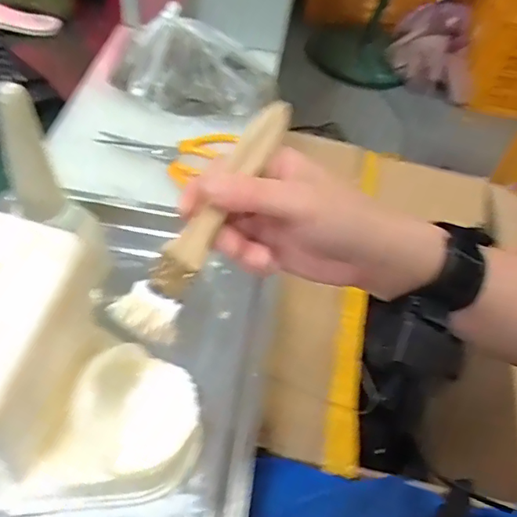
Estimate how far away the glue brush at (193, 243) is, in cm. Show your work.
Edges: (292, 110), (124, 329)
True size across the view ≈ 13.8 cm
Size in pixels = √((292 - 124)² + (329 - 110)²) = 276 px
Focal length ≈ 540 px
Distance = focal length · true size / size in pixels = 540 · 13.8 / 276 = 27.0 cm
